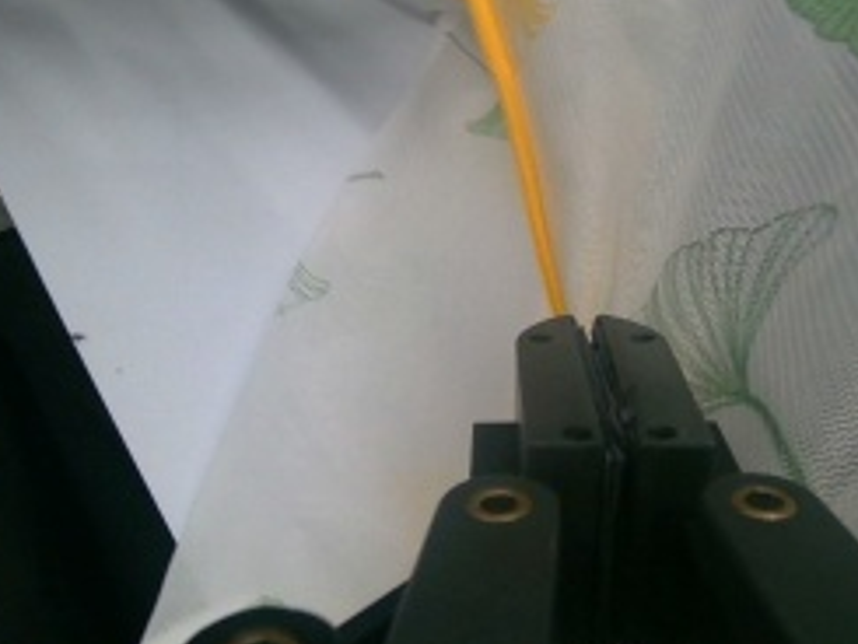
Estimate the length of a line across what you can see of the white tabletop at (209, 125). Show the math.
True span ~ 17.3 cm
Edges: (17, 223), (433, 13)
Apparent span = sqrt((433 - 17)**2 + (223 - 13)**2) = 466 px
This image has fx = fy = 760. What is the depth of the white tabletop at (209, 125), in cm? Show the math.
Depth = focal length * true span / apparent span = 760 * 17.3 / 466 = 28.2 cm
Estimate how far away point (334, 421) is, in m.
0.208
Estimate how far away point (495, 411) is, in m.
0.210
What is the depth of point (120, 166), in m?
0.265
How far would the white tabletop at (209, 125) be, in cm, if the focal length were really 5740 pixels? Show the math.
Depth = focal length * true span / apparent span = 5740 * 17.3 / 466 = 213.1 cm
